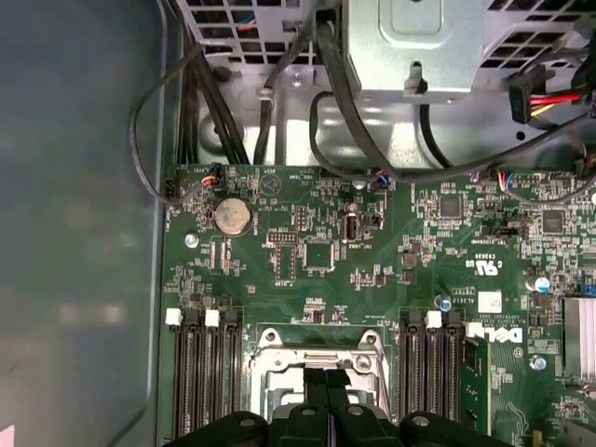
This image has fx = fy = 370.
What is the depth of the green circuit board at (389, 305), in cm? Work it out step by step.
Real size ~ 22.5 cm
Edges: (162, 304), (563, 307)
Apparent size = sqrt((563 - 162)**2 + (307 - 304)**2) = 401 px
Distance from the camera = focal length * real size / apparent size = 370 * 22.5 / 401 = 20.8 cm
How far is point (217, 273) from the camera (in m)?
0.208
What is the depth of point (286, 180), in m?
0.211
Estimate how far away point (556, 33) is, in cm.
18.2
